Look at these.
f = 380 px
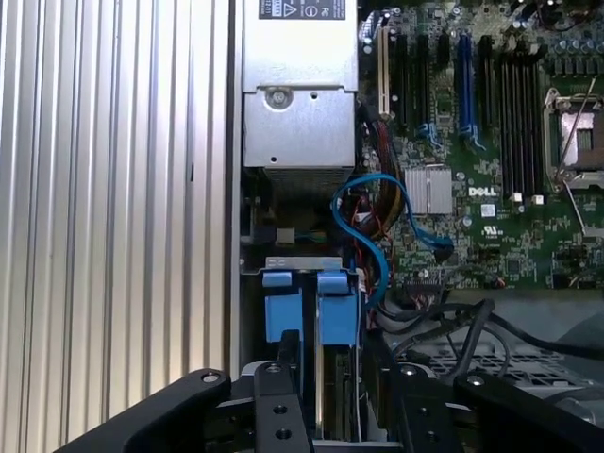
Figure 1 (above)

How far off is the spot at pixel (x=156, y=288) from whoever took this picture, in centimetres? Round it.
Around 36 centimetres.
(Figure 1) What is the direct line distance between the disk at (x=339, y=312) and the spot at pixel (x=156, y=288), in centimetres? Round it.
Around 22 centimetres.
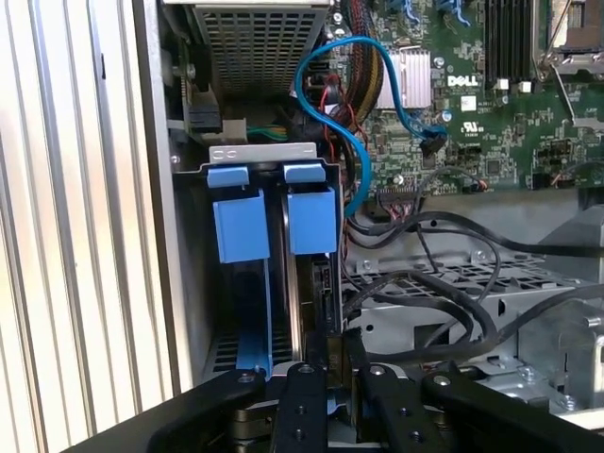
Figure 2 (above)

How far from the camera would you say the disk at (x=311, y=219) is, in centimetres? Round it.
Around 16 centimetres.
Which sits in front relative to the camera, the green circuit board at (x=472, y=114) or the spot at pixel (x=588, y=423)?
The spot at pixel (x=588, y=423).
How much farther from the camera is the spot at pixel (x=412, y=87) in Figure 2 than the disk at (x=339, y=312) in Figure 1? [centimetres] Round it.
8 centimetres.
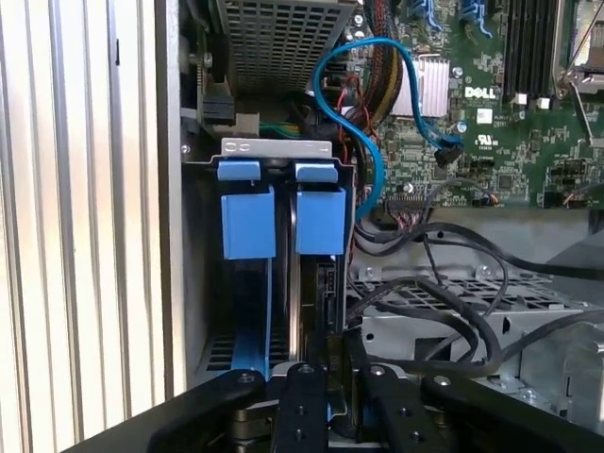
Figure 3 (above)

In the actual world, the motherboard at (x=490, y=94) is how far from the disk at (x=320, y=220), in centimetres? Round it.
Around 23 centimetres.
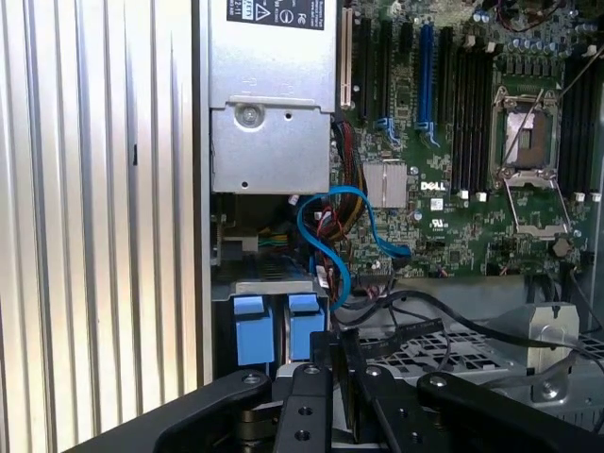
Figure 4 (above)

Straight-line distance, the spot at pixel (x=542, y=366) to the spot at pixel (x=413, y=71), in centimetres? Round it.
Around 29 centimetres.
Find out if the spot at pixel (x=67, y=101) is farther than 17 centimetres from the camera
Yep.
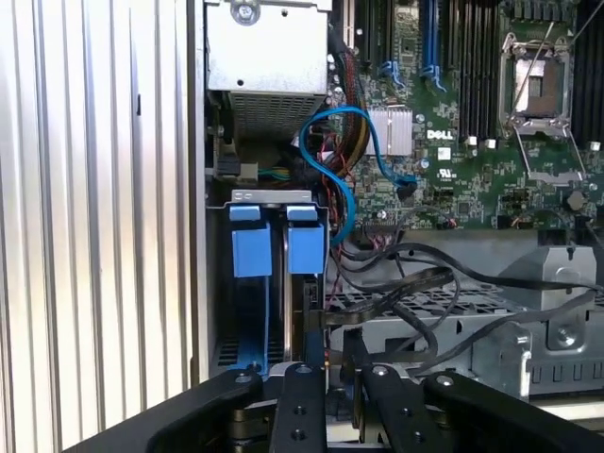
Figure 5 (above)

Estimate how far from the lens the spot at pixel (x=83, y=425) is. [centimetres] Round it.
Around 34 centimetres.
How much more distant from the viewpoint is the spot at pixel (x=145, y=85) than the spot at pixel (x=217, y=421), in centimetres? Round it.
Around 24 centimetres.
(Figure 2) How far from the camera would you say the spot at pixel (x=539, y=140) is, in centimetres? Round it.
Around 32 centimetres.
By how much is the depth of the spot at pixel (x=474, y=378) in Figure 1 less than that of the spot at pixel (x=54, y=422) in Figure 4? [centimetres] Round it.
23 centimetres.
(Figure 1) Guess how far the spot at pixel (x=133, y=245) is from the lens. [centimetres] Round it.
Around 36 centimetres.
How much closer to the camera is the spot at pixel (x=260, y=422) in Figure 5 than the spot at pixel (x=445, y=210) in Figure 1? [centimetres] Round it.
25 centimetres.
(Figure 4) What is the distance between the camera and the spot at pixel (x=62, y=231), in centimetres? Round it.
Around 33 centimetres.
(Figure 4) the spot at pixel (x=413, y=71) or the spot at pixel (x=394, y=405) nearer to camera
The spot at pixel (x=394, y=405).
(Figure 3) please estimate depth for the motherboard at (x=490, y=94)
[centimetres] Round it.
Around 30 centimetres.
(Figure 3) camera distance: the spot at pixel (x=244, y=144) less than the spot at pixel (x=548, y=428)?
Nope.
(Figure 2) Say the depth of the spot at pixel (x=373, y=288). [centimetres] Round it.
Around 25 centimetres.
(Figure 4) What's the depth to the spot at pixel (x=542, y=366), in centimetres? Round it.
Around 32 centimetres.
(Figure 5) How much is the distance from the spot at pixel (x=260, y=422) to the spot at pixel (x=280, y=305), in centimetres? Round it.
Around 15 centimetres.
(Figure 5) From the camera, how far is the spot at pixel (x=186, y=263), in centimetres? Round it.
Around 35 centimetres.
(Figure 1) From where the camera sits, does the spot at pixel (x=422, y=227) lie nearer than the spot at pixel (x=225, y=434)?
Nope.
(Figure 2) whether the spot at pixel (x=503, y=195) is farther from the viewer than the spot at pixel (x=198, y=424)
Yep.
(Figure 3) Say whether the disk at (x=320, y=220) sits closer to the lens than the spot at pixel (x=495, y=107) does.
Yep.
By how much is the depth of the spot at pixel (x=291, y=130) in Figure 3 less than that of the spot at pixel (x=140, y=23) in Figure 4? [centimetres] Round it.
10 centimetres.
